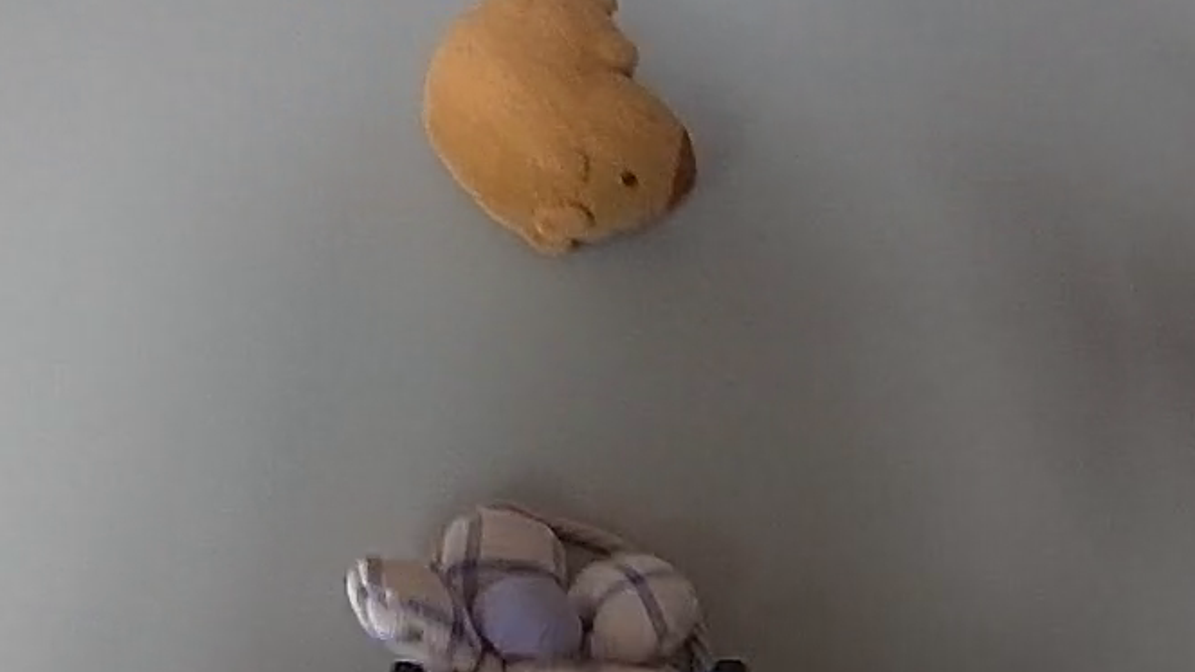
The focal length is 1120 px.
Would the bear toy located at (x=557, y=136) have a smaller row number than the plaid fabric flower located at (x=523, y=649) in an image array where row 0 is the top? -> Yes
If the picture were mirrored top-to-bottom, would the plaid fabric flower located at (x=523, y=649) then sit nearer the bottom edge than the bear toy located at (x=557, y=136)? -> No
